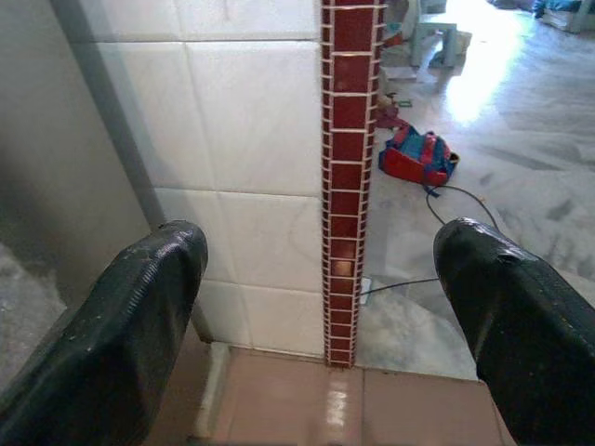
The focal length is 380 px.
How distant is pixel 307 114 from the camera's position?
508mm

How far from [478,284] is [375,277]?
1.021 meters

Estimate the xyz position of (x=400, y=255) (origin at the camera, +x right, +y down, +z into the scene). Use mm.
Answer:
(294, 99, 1135)

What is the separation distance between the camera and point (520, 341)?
0.220 feet

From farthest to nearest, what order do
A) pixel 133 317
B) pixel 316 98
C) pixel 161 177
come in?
1. pixel 161 177
2. pixel 316 98
3. pixel 133 317

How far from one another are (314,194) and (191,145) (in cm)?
20.0

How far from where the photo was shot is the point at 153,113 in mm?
539

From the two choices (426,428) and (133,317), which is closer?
(133,317)

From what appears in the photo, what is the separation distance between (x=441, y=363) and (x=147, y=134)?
2.592 ft

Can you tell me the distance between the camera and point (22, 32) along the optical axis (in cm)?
34.8

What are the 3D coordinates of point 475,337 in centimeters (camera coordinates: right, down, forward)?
(3.7, 2.5, 8.1)

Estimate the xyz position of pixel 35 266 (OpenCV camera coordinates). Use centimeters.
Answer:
(-23.2, 3.9, 33.2)

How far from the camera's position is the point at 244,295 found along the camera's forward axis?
0.799 meters

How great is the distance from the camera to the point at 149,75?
19.78 inches

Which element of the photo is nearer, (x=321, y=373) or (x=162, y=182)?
(x=162, y=182)

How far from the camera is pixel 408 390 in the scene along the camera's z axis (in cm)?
85.5

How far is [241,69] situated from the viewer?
0.480 metres

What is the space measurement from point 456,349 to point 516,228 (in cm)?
50.1

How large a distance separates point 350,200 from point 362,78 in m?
0.186

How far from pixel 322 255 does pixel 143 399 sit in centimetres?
61.7

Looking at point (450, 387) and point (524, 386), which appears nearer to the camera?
point (524, 386)

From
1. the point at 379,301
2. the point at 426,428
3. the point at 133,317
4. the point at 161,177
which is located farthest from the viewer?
the point at 379,301

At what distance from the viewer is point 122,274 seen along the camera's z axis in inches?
2.68
